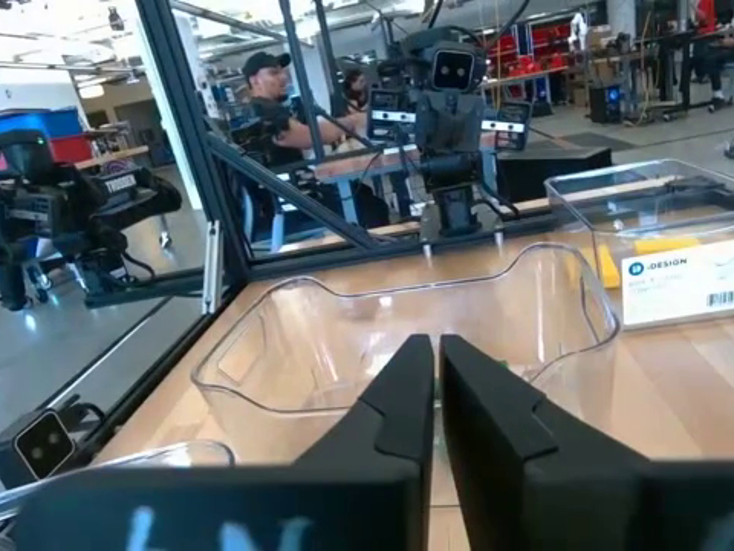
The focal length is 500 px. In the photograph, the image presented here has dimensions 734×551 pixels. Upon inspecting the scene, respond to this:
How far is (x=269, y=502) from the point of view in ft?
0.111

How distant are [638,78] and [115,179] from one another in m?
5.722

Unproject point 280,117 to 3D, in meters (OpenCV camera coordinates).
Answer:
(-0.368, -0.679, 2.131)

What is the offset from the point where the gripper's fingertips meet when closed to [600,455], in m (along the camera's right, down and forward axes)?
(0.011, 0.003, -0.052)

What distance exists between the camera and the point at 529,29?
5.051 metres

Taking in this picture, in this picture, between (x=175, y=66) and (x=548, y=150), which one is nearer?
(x=175, y=66)

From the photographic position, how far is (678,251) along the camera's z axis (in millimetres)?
381

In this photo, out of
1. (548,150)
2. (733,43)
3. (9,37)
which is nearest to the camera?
(548,150)

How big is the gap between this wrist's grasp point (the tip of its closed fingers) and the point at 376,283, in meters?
0.565

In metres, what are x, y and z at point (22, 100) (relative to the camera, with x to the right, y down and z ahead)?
(-2.906, -1.479, 4.274)

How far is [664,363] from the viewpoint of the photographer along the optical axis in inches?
14.87

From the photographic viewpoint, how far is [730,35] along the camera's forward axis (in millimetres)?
4909

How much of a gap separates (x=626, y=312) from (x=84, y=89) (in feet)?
16.865

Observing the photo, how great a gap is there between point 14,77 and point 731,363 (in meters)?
5.328

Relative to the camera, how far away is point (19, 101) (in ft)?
13.978

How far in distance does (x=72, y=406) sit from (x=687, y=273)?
562 mm

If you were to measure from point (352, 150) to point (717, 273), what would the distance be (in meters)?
1.822

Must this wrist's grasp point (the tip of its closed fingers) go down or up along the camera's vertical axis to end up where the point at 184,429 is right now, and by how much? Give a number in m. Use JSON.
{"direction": "down", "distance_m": 0.121}

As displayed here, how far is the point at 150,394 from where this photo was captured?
0.532 m

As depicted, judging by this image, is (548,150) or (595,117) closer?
(548,150)

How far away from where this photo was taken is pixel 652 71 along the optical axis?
506.8 cm

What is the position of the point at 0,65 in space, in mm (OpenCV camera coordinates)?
(-3034, -1745, 4207)

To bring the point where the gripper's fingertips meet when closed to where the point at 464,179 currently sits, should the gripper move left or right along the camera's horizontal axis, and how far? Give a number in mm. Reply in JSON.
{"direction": "right", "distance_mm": 125}

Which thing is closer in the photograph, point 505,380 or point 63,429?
point 505,380

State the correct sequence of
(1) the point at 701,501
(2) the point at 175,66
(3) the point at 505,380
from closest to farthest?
(1) the point at 701,501, (3) the point at 505,380, (2) the point at 175,66

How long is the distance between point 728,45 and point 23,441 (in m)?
6.675

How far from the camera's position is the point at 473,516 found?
0.277ft
